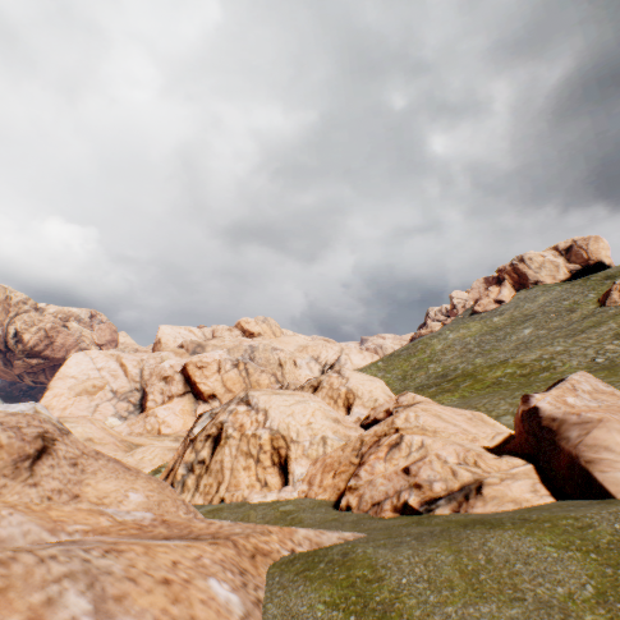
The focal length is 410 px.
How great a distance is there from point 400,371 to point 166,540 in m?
76.7

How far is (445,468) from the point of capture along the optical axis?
12.0 metres

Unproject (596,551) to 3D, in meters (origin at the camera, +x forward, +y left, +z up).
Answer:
(5.28, -3.59, -3.05)

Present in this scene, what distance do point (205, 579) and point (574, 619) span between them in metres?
4.08

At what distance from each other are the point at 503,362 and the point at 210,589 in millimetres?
58231

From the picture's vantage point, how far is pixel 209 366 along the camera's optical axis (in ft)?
252

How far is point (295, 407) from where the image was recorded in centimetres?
2399

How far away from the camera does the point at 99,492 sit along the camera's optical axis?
37.4 ft

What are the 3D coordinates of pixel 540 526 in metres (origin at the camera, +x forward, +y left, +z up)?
(6.11, -3.35, -3.17)

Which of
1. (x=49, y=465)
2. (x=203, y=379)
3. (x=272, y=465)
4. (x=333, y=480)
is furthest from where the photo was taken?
(x=203, y=379)

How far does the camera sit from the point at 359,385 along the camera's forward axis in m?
37.2

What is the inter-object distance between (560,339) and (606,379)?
33.0m

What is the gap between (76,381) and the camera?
79343 mm

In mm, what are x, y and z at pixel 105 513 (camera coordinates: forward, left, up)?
(7246, 3610, -3604)

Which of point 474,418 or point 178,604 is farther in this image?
point 474,418

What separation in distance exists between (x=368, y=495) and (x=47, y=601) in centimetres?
1149

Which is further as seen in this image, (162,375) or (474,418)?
(162,375)

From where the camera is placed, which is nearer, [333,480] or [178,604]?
[178,604]

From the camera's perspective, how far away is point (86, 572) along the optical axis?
4.36 metres

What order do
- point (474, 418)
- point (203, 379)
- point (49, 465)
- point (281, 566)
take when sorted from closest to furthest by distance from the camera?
point (281, 566) → point (49, 465) → point (474, 418) → point (203, 379)

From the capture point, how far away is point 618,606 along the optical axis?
14.0ft

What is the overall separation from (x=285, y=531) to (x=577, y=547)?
5.48m

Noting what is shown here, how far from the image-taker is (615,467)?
8.76m
